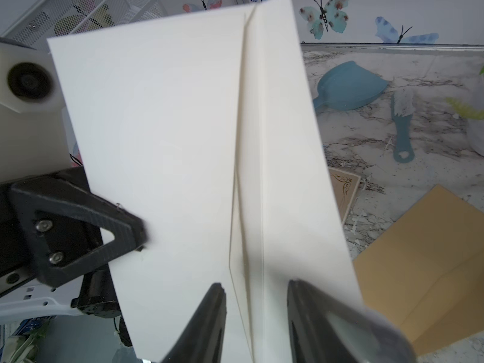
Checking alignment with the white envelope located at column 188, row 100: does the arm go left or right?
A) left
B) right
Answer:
A
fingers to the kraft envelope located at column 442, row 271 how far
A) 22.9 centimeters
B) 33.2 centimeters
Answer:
B
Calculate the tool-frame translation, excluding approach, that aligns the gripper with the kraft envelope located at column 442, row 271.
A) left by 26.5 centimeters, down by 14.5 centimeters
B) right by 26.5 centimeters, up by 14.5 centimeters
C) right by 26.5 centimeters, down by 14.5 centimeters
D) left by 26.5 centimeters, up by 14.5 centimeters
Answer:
C
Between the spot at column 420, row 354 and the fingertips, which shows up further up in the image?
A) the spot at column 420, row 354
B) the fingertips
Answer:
B
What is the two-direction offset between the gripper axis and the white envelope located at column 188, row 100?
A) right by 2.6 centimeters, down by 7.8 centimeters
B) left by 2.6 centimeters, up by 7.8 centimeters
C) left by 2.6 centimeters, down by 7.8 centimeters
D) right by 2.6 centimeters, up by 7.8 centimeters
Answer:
B
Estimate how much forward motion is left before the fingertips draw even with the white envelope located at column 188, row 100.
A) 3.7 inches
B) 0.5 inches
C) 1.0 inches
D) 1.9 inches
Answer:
C
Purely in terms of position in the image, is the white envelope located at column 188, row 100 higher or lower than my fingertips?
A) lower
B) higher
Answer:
B
